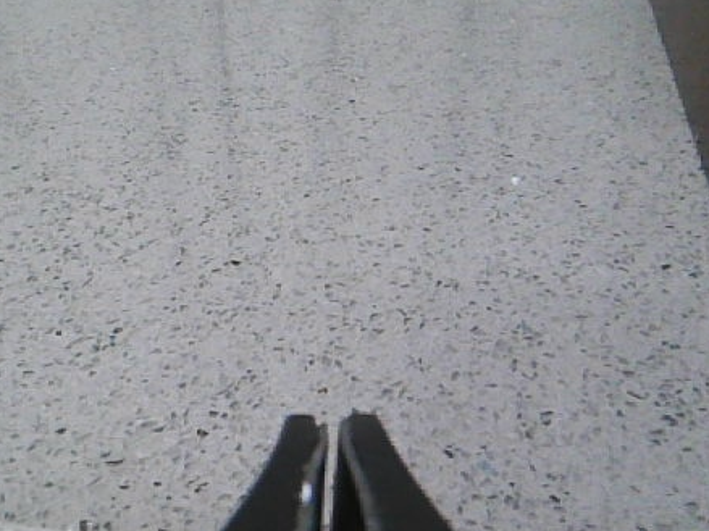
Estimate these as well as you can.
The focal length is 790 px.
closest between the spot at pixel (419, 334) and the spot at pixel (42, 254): the spot at pixel (419, 334)
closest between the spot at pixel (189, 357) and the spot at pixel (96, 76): the spot at pixel (189, 357)
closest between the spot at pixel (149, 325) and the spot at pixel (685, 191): the spot at pixel (149, 325)
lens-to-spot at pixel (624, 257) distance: 23.6 cm
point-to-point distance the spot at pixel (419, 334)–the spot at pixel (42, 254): 12.1 cm
